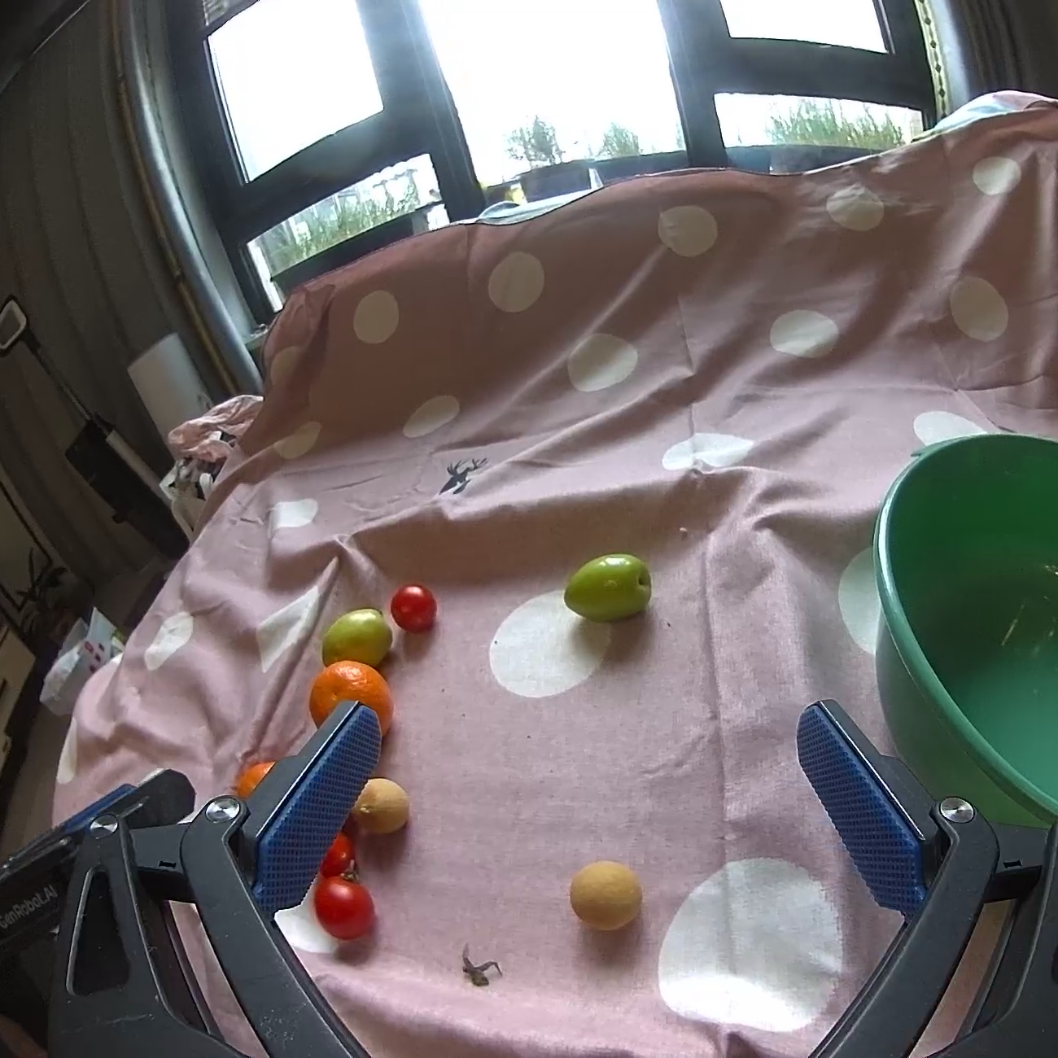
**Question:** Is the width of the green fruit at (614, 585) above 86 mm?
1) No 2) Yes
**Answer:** 1) No

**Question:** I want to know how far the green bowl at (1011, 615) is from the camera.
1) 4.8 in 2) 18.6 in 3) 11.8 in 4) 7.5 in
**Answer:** 4) 7.5 in

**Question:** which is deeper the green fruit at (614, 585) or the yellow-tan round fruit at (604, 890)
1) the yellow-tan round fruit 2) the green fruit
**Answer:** 2) the green fruit

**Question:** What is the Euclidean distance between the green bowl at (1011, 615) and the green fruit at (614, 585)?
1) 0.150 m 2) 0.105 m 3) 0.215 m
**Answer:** 3) 0.215 m

